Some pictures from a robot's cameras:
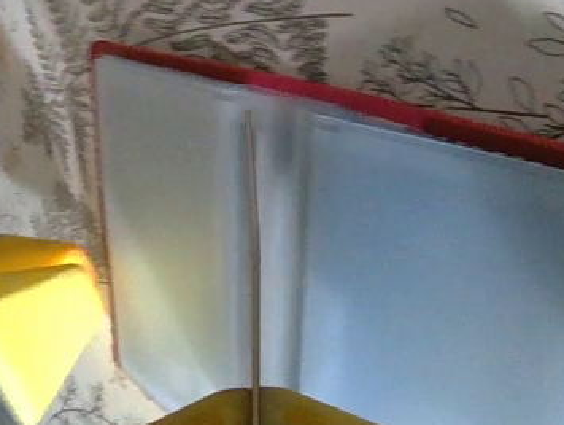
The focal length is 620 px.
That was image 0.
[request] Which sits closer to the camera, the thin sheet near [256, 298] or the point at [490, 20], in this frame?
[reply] point at [490, 20]
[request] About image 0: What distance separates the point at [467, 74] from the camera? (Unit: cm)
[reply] 9.6
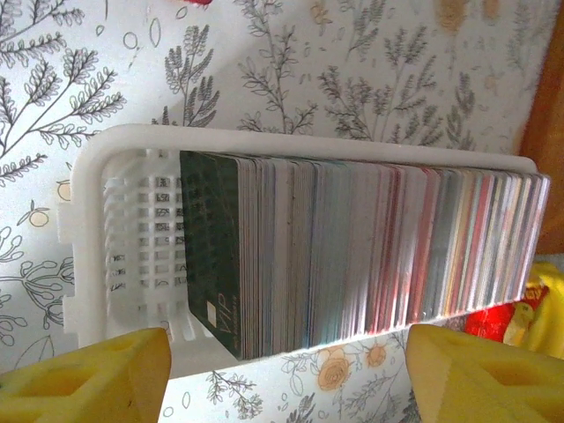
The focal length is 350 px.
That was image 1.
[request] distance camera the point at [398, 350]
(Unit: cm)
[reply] 27.5
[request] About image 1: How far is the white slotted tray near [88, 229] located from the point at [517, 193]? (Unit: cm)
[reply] 22.0
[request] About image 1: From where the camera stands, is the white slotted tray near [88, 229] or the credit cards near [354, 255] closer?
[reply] white slotted tray
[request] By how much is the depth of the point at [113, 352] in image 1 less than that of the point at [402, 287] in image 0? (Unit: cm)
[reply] 3.2
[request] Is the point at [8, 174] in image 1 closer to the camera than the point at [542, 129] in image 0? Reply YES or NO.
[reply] NO
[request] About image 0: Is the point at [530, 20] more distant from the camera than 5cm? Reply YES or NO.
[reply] YES
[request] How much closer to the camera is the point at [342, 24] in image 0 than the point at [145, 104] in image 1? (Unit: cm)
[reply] 4.4
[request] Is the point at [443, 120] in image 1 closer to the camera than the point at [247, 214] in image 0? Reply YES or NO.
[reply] NO
